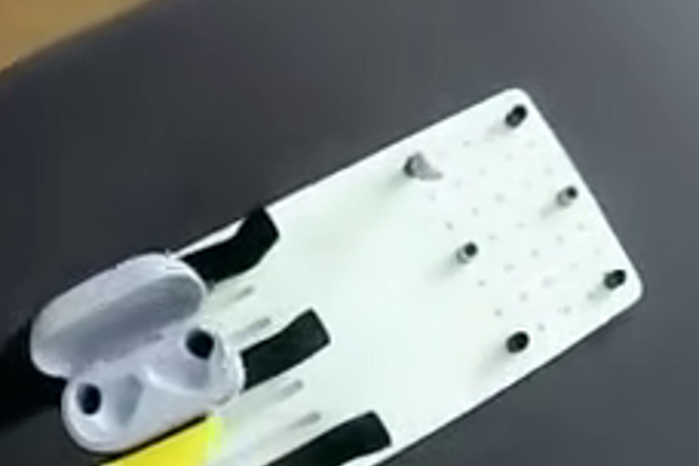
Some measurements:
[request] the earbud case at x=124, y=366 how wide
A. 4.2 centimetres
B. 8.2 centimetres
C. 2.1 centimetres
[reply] A
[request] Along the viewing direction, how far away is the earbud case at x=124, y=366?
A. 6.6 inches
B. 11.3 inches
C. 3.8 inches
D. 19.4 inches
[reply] A
